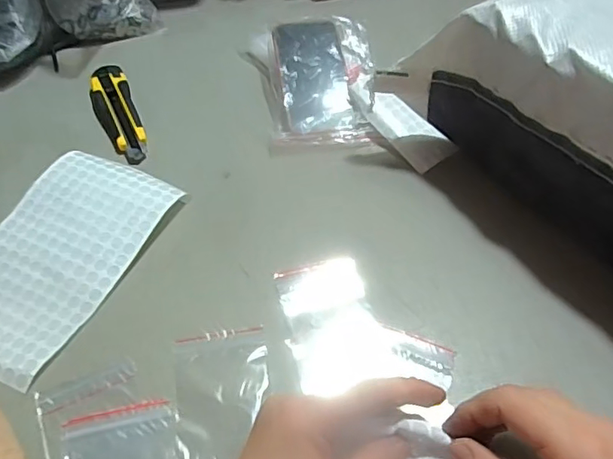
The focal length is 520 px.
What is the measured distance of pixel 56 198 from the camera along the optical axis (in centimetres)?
46.4

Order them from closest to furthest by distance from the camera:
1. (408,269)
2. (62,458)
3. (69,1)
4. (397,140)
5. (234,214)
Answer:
(62,458) < (408,269) < (234,214) < (397,140) < (69,1)

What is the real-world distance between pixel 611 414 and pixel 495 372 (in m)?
0.079

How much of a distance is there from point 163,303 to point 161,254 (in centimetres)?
4.9

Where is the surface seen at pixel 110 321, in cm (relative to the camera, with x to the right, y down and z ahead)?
(-15.1, 7.1, 40.4)

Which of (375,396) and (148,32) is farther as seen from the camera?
(148,32)

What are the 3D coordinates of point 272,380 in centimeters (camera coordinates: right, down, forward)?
(-2.5, 10.9, 37.9)

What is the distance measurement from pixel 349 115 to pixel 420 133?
0.076m

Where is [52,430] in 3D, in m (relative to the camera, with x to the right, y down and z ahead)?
(-0.171, 0.135, 0.352)

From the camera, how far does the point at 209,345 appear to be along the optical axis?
1.291 feet

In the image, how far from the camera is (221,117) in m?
0.571

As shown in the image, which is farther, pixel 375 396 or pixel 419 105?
pixel 419 105

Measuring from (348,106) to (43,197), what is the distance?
30.7cm

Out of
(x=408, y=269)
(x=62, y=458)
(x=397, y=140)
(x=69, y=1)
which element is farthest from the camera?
(x=69, y=1)

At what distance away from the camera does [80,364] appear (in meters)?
0.384

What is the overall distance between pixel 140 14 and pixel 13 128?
22.4 cm

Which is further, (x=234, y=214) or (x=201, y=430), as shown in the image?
(x=234, y=214)

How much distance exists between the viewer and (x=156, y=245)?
1.478 ft

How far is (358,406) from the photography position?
28.4cm

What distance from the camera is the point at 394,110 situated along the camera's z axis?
55.0 cm

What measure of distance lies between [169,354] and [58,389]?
0.079 m

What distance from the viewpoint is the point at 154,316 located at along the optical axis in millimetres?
408

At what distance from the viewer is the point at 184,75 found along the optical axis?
614 millimetres
